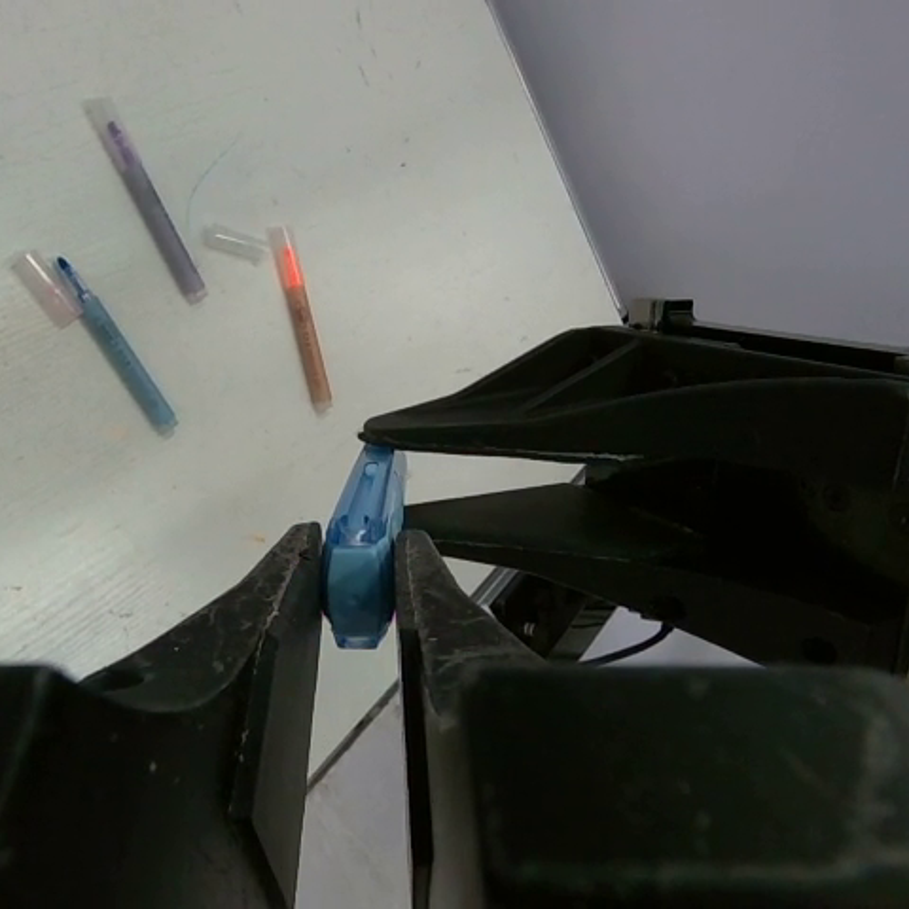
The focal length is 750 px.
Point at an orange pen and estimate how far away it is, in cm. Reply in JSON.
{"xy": [277, 235], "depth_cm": 47.8}
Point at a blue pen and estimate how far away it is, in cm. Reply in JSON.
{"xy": [105, 332], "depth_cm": 39.6}
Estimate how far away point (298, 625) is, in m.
0.115
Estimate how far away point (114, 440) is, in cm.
40.0
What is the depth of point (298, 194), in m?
0.494
